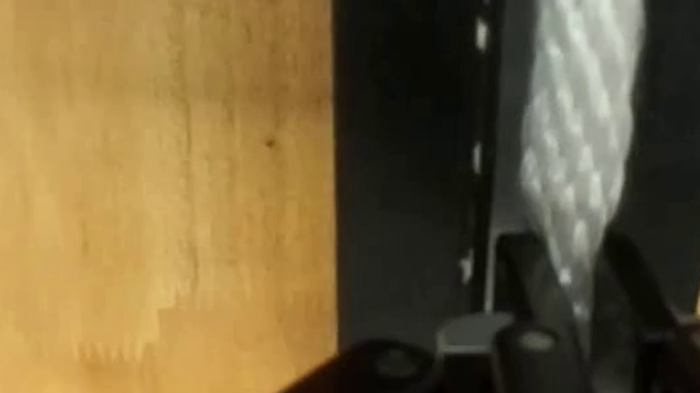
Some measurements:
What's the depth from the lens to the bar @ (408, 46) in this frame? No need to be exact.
Around 0.16 meters

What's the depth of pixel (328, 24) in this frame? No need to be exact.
Around 0.21 meters

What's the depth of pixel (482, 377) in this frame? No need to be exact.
Around 0.13 meters

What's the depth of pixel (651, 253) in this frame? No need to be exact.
Around 0.18 meters

